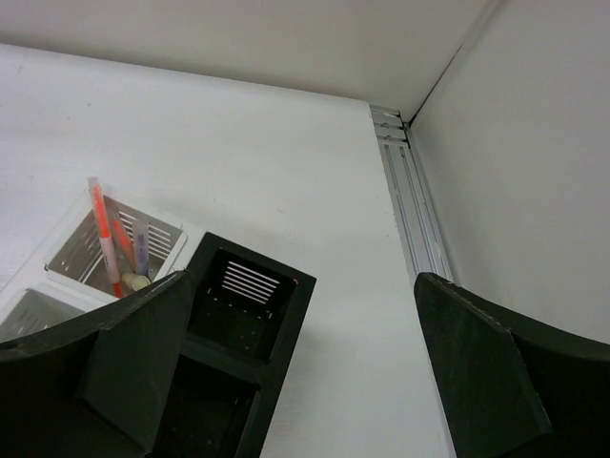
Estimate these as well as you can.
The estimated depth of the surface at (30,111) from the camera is 18.9 in.
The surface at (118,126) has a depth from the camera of 19.9 in.
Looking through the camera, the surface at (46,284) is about 10.7 in away.
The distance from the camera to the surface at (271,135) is 22.5 in.
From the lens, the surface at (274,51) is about 22.7 in away.
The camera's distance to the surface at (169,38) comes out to 21.4 in.
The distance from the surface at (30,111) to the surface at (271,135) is 12.5 in.
